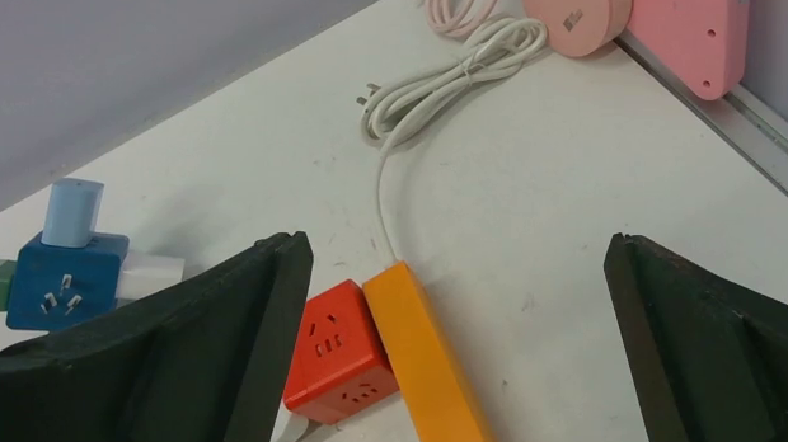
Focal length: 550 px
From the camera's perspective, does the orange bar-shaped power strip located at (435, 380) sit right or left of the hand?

left

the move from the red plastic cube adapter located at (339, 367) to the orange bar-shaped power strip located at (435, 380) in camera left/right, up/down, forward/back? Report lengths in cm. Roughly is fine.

right 5, down 0, back 1

